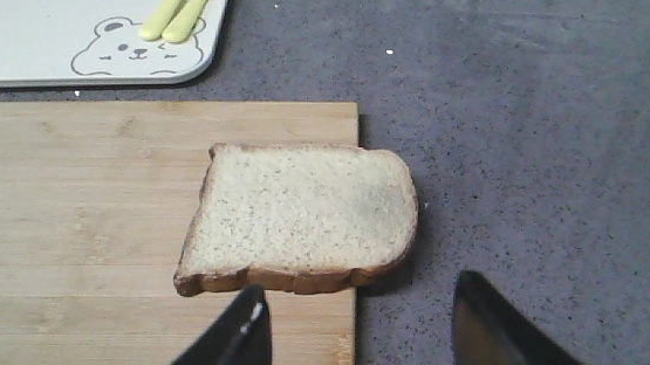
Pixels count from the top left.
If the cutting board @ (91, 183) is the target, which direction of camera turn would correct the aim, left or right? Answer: Left.
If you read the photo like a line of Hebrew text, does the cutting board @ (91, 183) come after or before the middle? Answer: After.
